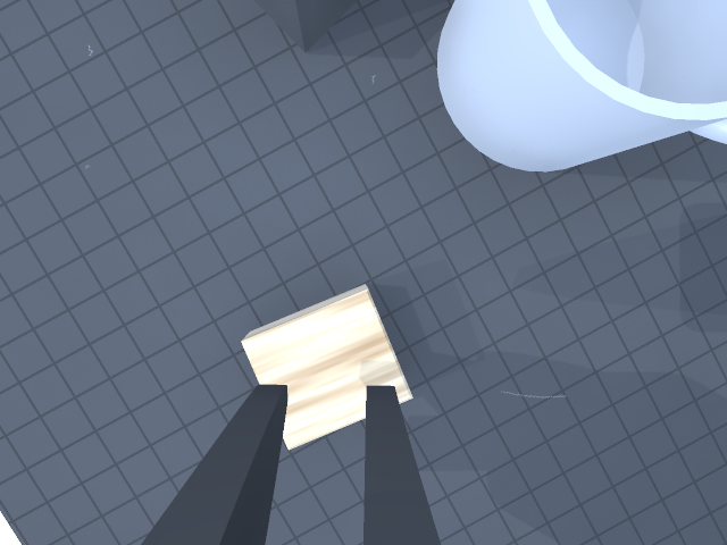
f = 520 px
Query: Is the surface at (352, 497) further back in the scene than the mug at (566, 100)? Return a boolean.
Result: true
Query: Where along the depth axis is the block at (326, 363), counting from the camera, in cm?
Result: 15.9 centimeters
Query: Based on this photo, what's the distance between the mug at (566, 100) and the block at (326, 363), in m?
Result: 0.097 meters
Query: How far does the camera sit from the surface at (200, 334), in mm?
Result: 175 millimeters
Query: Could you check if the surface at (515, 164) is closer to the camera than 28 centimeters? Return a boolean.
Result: true
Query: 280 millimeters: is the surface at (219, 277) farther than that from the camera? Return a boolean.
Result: false
